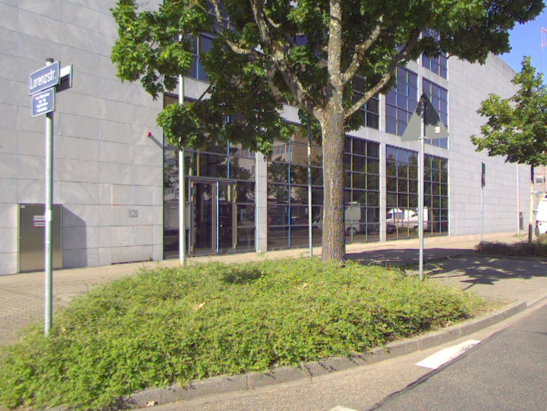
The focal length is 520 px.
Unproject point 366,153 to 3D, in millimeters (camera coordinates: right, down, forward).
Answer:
(5043, -2664, 27621)

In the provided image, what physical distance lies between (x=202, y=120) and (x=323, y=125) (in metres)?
4.02

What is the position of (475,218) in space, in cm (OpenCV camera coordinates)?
(1648, 99, 4162)

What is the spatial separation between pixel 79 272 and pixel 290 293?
738cm

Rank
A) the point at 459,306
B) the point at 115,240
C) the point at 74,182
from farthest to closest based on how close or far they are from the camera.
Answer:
1. the point at 115,240
2. the point at 74,182
3. the point at 459,306

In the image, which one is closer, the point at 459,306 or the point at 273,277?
the point at 273,277

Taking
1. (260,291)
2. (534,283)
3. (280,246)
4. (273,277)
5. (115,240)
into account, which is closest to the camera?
(260,291)

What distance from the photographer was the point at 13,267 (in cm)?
1310

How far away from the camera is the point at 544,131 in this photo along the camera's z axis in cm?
1813

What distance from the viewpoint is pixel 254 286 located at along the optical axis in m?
6.84

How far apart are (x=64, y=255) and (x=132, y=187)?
2855 mm

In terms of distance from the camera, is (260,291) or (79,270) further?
(79,270)

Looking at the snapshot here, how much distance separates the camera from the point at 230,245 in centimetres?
1933

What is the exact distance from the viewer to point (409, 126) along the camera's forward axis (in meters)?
8.51

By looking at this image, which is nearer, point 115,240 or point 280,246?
point 115,240

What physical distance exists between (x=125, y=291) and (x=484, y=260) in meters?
13.6

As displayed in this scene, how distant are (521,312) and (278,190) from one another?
61.2 meters

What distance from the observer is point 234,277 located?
7.37m

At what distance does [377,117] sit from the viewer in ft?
93.5

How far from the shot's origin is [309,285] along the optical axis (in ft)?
22.1

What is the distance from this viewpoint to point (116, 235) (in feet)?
50.7

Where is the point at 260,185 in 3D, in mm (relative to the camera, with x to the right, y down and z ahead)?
(-503, -771, 20662)

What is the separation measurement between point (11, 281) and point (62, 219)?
3948 millimetres
